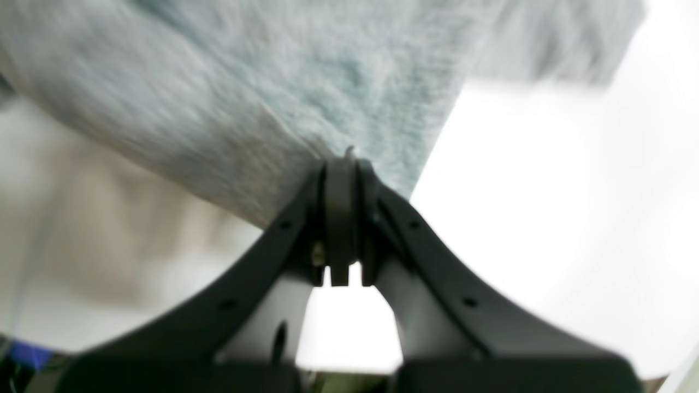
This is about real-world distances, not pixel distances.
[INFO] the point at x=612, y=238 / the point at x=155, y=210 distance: 11 in.
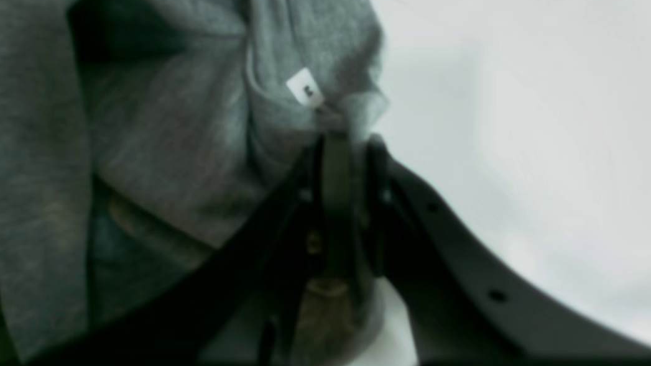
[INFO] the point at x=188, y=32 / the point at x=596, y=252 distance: 7 in.
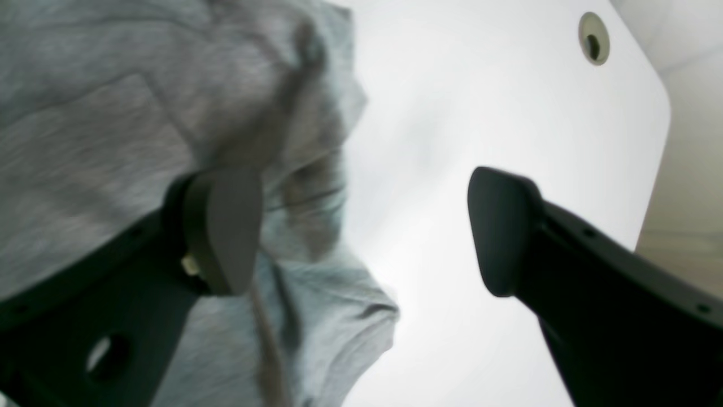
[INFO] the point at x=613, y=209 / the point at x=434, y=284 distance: 12 in.
